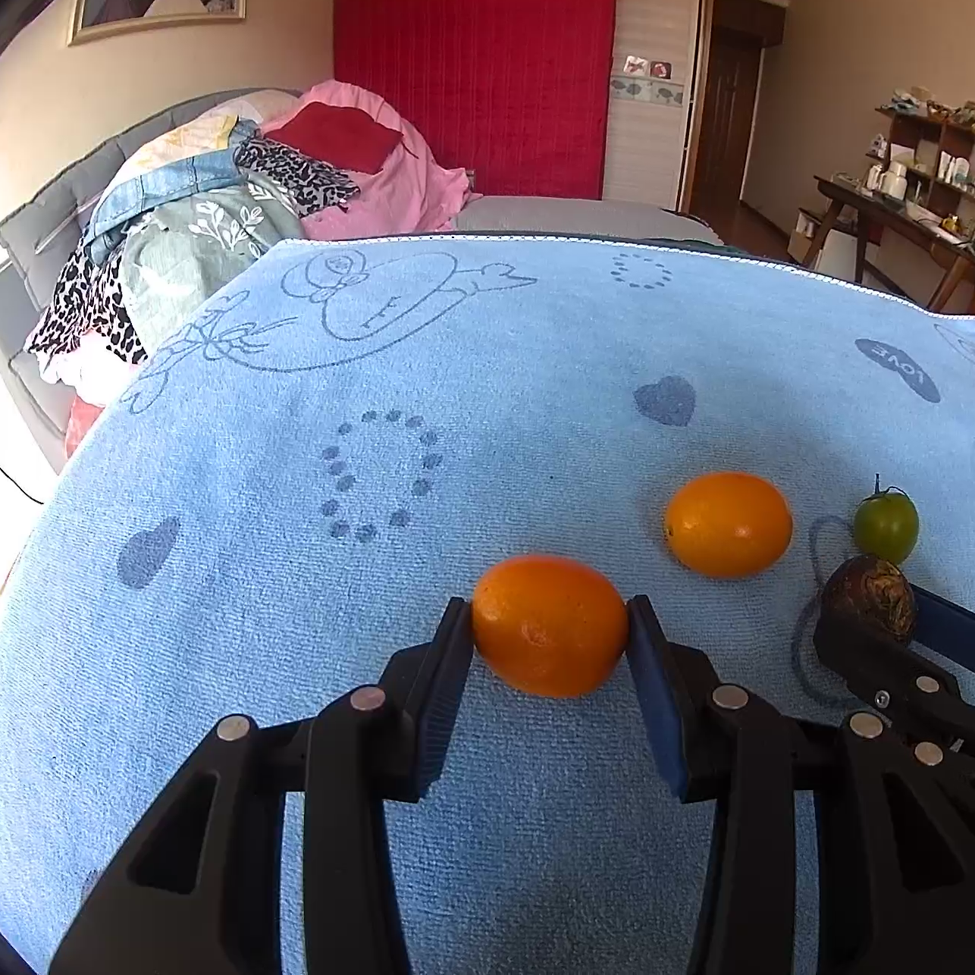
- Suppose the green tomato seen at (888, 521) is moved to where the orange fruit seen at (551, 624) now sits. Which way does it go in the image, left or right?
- left
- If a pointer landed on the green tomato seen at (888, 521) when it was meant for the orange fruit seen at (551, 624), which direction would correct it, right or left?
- left
